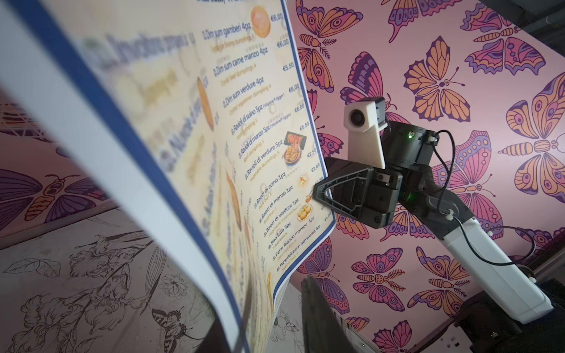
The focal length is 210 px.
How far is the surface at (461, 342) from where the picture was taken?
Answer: Roughly 42.6 cm.
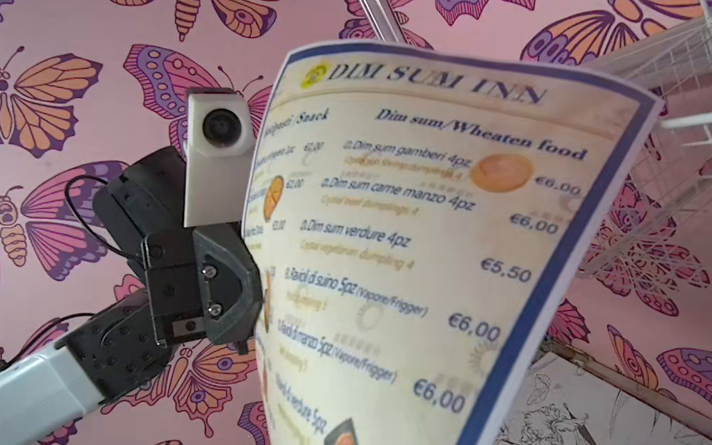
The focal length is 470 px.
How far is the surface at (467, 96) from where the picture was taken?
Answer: Roughly 15.4 cm.
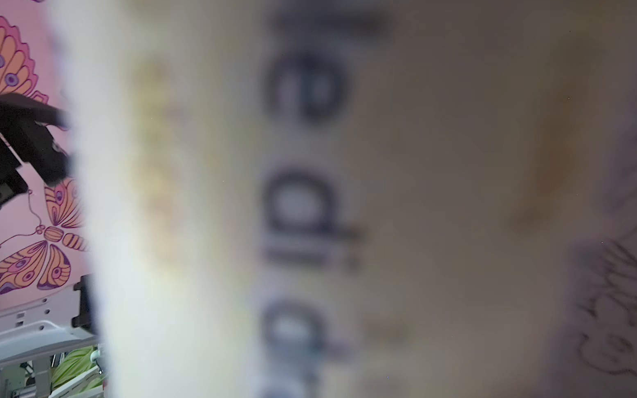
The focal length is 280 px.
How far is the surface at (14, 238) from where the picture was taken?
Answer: Roughly 52.7 cm.
